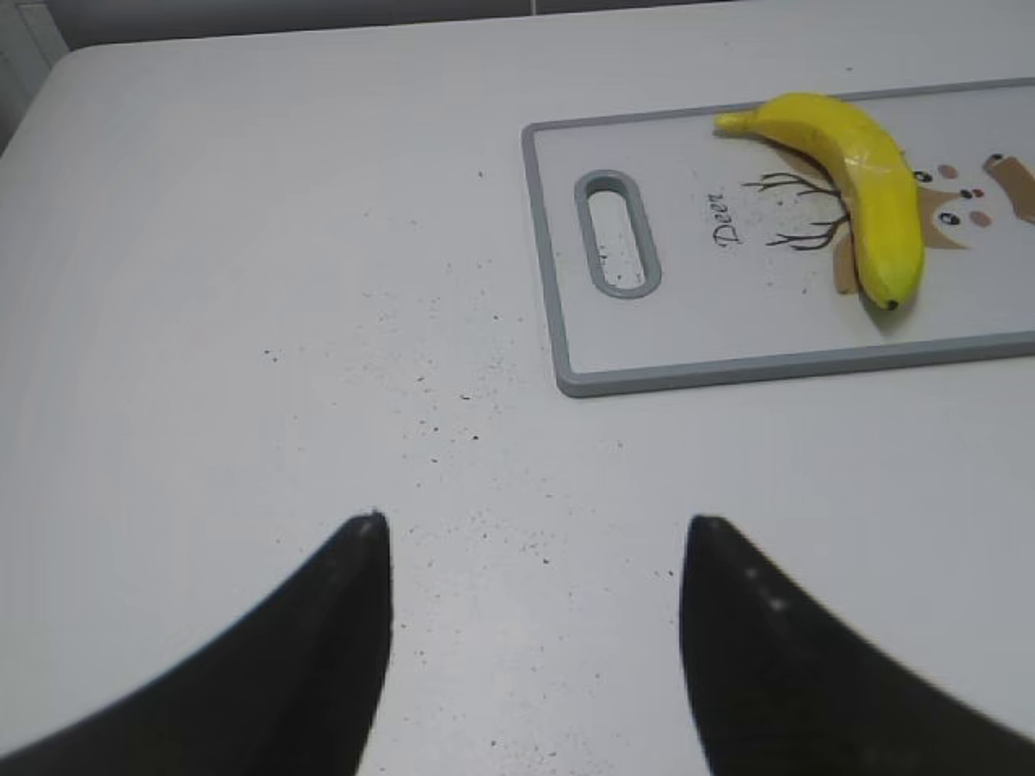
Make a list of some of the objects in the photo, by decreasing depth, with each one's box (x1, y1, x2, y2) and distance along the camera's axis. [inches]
gray cutting board: [522, 79, 1035, 396], 18.2 in
yellow banana: [715, 92, 923, 309], 17.4 in

